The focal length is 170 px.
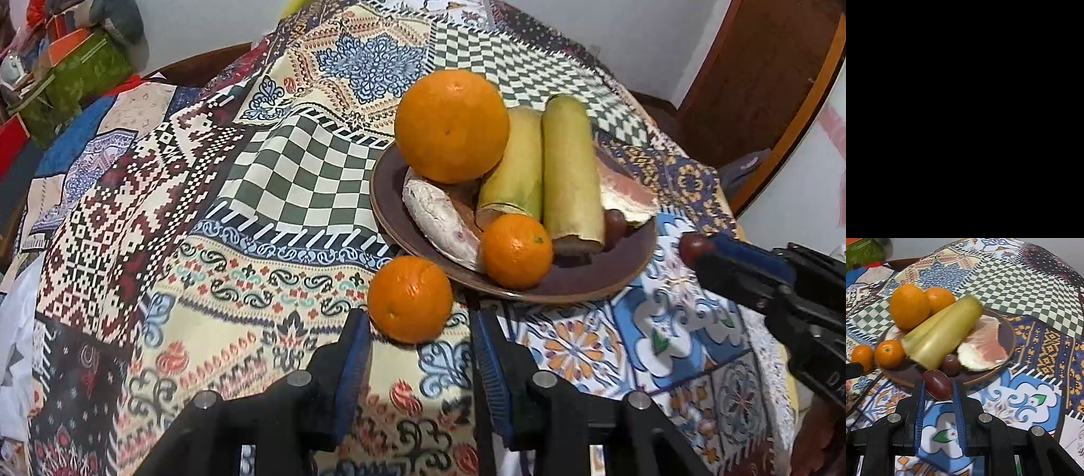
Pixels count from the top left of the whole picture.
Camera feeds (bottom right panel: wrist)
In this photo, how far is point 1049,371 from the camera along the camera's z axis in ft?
0.65

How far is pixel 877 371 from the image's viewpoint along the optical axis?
0.688 feet

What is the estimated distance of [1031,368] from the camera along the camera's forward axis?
20.0 centimetres

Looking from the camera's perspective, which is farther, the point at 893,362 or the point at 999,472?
the point at 893,362

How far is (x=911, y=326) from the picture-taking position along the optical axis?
0.22 meters

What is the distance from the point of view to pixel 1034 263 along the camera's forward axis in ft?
1.28

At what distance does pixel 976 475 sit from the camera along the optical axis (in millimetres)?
126

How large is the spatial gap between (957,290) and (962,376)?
227 mm

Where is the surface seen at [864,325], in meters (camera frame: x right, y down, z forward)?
(-0.178, -0.056, 0.269)

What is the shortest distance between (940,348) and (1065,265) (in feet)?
1.51

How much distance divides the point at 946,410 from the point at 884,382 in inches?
3.42

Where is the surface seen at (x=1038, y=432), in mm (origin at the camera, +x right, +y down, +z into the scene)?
(36, 36, 71)

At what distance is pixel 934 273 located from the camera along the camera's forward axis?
15.47 inches

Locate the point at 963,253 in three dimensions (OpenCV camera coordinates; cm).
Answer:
(0.5, -28.1, 41.7)

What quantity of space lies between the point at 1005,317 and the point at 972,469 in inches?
8.94

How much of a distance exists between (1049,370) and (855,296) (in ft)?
1.37

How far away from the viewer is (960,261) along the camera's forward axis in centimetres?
40.5

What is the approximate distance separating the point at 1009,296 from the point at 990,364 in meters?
0.19

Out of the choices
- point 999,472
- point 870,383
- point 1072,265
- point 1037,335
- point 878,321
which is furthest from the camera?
point 1072,265

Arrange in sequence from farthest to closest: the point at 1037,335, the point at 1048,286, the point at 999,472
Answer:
the point at 1048,286 > the point at 1037,335 > the point at 999,472

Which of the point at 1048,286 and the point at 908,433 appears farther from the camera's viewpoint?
the point at 1048,286

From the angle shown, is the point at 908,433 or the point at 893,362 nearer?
the point at 908,433

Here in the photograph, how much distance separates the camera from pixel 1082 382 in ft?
0.63
